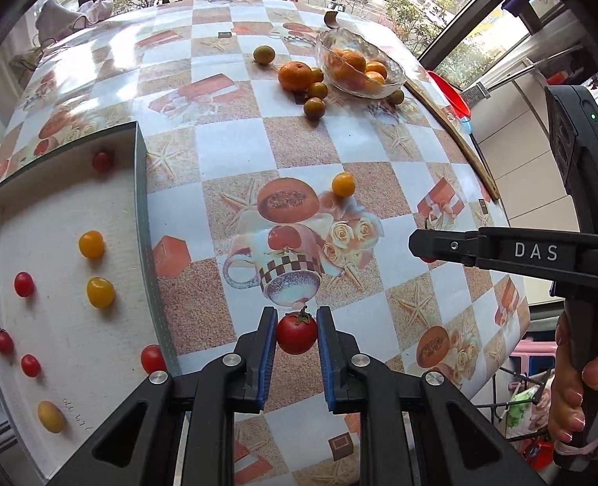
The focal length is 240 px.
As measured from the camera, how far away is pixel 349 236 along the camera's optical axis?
0.679 ft

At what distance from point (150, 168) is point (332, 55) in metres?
0.222

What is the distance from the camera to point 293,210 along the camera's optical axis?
0.199 m

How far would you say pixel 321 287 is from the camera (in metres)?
0.189

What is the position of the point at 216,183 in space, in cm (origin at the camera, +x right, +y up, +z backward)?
(-6.7, 4.9, -18.5)

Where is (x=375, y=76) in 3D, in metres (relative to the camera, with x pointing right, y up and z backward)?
(0.097, 0.212, -0.245)

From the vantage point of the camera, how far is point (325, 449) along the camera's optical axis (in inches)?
5.78

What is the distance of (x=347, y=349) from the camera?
0.088 meters

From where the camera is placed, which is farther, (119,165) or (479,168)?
(479,168)

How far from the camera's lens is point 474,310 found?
23.7 centimetres

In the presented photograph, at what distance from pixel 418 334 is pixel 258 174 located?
21.1 centimetres

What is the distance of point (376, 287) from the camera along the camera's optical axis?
0.203m

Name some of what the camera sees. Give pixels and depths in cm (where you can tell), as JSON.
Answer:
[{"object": "loose yellow tomato", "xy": [343, 184], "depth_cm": 20.0}, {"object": "red cherry tomato", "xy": [297, 333], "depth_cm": 10.7}, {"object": "white tray", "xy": [51, 227]}]

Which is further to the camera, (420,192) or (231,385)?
(420,192)

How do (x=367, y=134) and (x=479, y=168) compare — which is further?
(x=479, y=168)

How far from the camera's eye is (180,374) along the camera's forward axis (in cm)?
13.2

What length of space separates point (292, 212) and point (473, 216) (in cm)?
26.7

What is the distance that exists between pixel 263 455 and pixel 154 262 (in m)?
0.174
